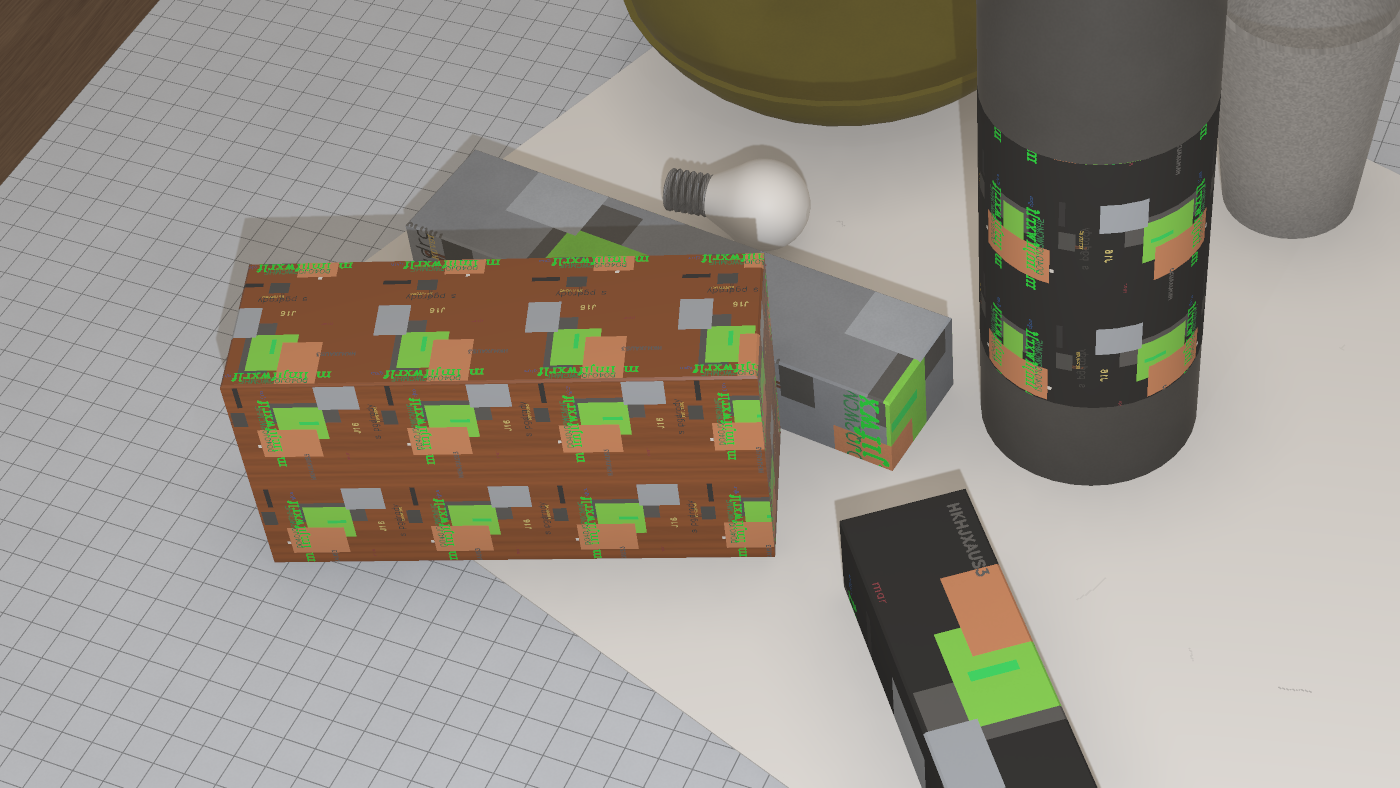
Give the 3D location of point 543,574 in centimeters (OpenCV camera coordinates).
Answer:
(-5.4, 6.2, 92.7)

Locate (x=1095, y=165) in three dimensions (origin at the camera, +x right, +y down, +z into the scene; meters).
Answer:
(0.121, -0.070, 0.824)

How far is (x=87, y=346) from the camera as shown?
1.02m

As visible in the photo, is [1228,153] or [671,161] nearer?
[1228,153]

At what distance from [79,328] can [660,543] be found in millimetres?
259

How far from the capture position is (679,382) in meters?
0.86

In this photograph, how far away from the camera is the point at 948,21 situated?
1.10 m

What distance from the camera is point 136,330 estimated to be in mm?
1026

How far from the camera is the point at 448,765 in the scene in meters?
0.88

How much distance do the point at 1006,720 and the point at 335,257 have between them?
0.35m

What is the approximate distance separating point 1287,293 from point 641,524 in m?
0.26

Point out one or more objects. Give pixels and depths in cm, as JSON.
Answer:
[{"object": "box", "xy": [509, 408], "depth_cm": 87.4}]

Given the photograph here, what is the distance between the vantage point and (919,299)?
100.1cm

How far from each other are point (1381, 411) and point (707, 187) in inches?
10.22

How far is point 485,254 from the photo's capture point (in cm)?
98.6

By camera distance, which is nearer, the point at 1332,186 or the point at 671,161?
the point at 1332,186

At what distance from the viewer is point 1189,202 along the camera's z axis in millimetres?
849

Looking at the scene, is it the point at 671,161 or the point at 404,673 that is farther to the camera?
the point at 671,161
